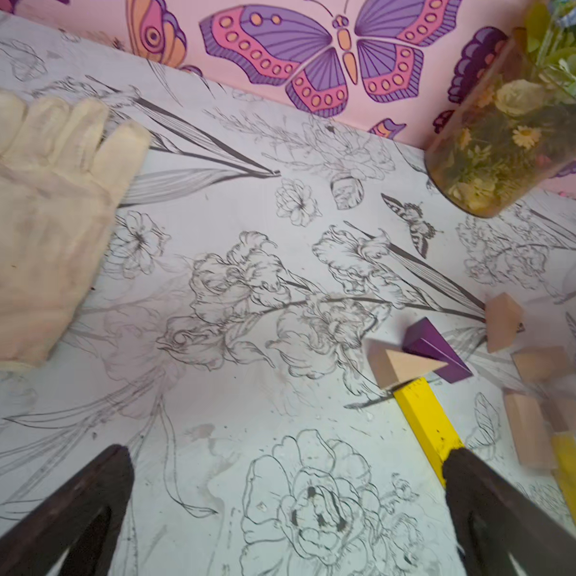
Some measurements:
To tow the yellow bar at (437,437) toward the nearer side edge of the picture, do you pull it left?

No.

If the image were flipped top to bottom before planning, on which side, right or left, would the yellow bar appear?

Right.

